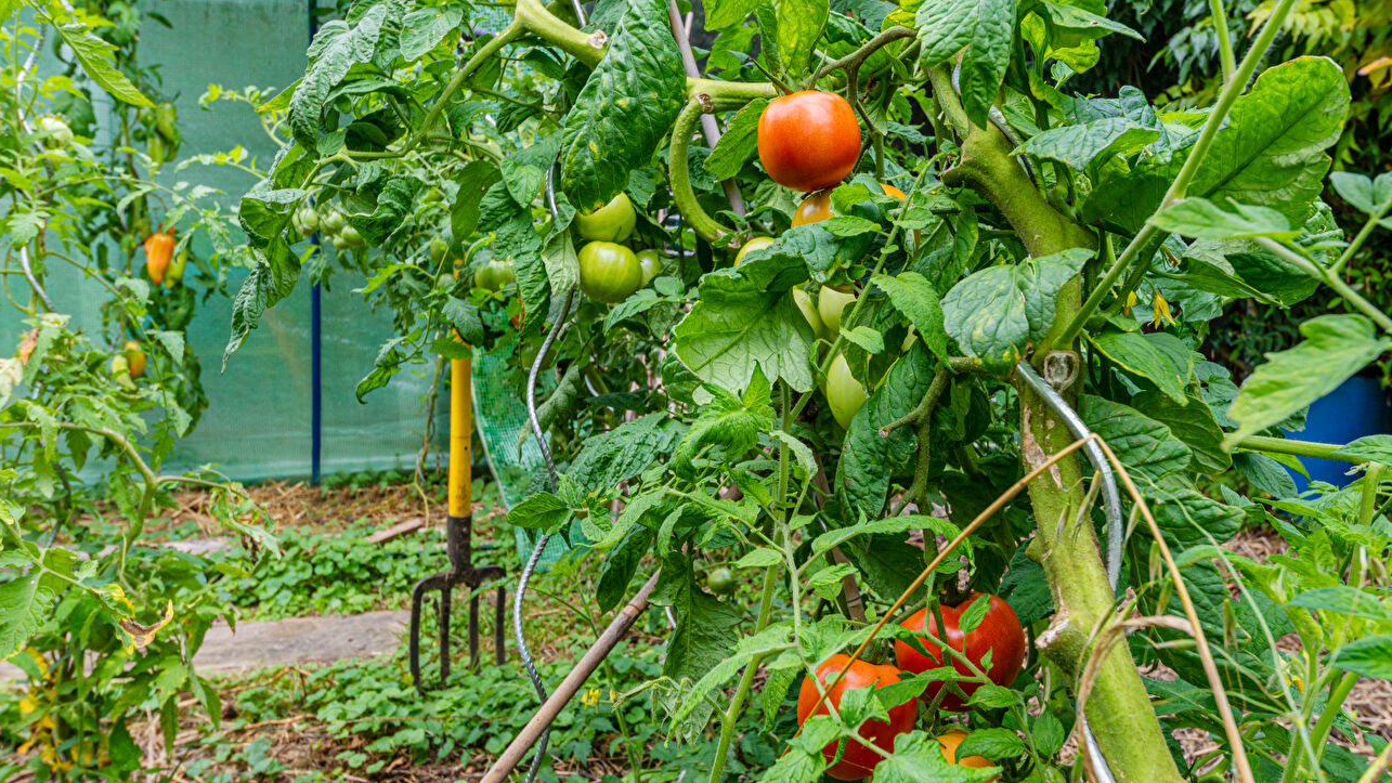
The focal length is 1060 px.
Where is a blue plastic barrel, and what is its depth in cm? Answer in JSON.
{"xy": [1341, 428], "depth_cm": 237.2}
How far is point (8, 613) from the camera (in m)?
0.962
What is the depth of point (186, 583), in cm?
121.4
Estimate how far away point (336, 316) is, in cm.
375.5
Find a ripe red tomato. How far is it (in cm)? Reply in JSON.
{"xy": [967, 643], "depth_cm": 60.2}
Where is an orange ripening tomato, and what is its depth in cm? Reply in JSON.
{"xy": [871, 731], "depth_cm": 61.0}
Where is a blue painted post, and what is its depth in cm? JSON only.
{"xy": [316, 242], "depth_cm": 342.9}
